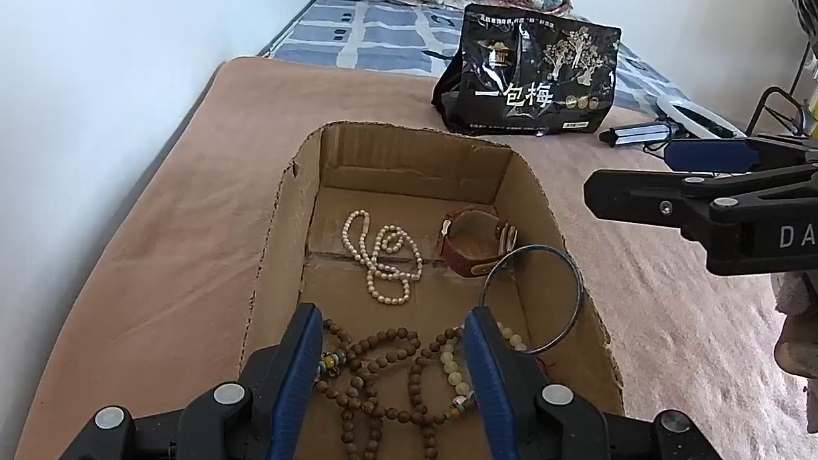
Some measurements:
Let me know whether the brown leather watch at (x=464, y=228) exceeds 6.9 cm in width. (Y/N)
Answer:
N
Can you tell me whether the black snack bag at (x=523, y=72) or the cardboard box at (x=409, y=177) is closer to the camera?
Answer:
the cardboard box
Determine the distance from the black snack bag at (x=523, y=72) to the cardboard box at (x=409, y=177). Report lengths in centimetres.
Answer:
about 21.2 cm
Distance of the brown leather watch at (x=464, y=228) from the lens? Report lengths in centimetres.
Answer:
about 31.8 cm
